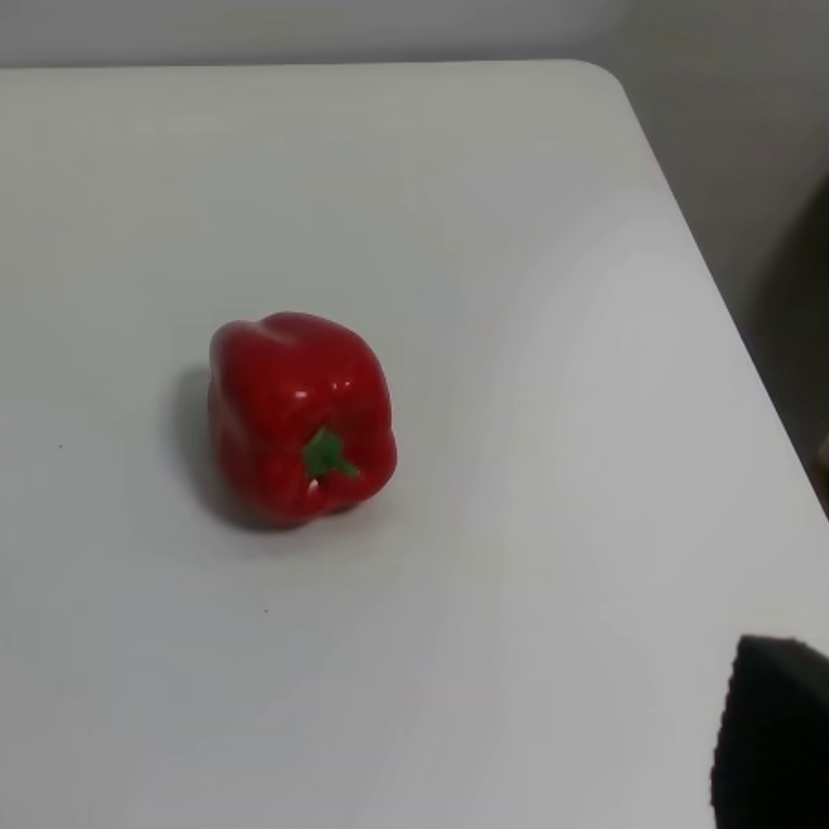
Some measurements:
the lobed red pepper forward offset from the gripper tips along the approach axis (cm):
29.0
